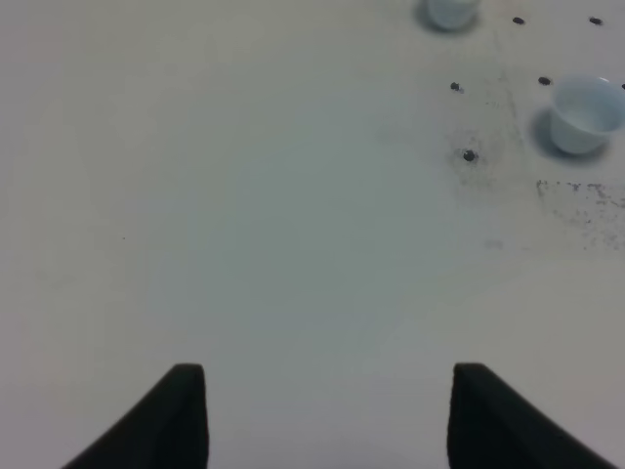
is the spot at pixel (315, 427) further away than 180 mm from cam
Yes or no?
Yes
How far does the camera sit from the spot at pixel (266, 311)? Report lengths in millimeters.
About 376 mm
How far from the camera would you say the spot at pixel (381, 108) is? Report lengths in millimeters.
About 478 mm
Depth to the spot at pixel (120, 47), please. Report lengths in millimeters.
About 504 mm
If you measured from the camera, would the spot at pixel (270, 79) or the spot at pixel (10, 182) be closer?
The spot at pixel (10, 182)
